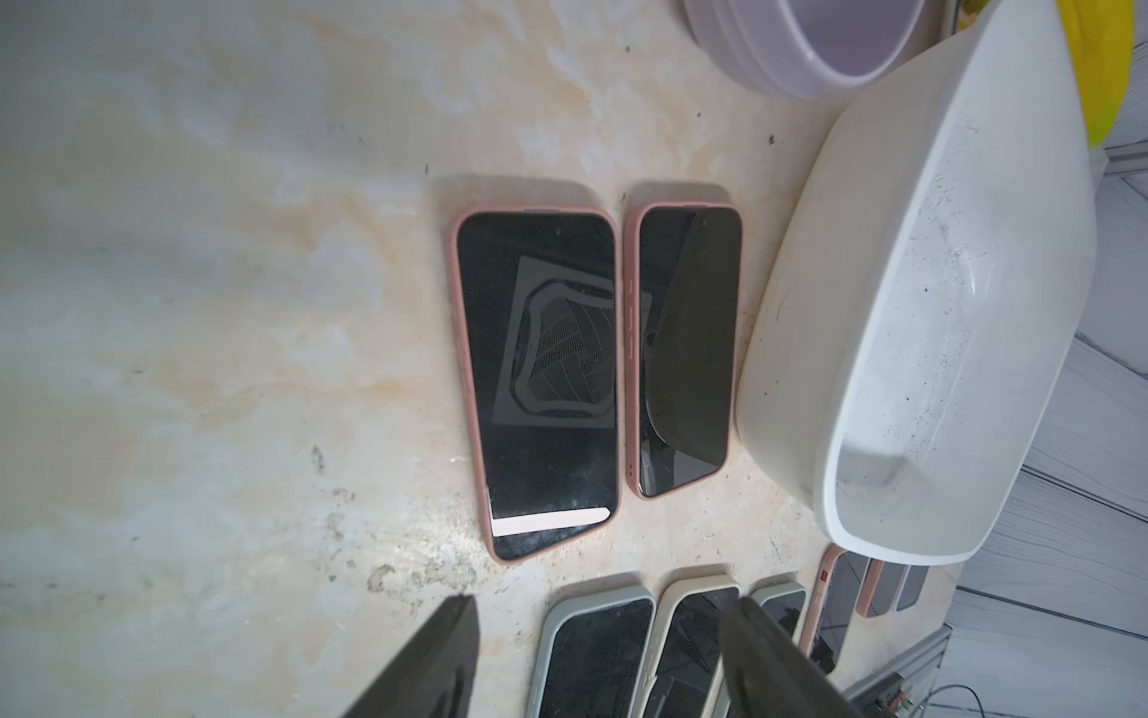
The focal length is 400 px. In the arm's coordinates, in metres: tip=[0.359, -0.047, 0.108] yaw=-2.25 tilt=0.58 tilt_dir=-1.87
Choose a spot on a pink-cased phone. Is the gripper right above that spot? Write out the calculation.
Pink-cased phone: pixel (484, 207)
Spot straight below the gripper: (471, 449)
Offset right in the picture ≈ 0.012 m
Offset up in the picture ≈ 0.092 m
Picture right, in the arm's axes = (cos(yaw), sin(yaw)) = (cos(-2.25), sin(-2.25)) = (-0.628, -0.778)
Picture up, in the arm's axes = (-sin(yaw), cos(yaw)) = (0.778, -0.628)
Move = offset right · picture right + offset up · picture up = 0.012 · (-0.628, -0.778) + 0.092 · (0.778, -0.628) = (0.064, -0.067) m
New position = tip + move = (0.359, -0.047) + (0.064, -0.067) = (0.423, -0.114) m
Length of the move = √(0.064² + (-0.067)²) = 0.093 m
Lined up (within 0.02 m)? 0.093 ≥ 0.02, so no
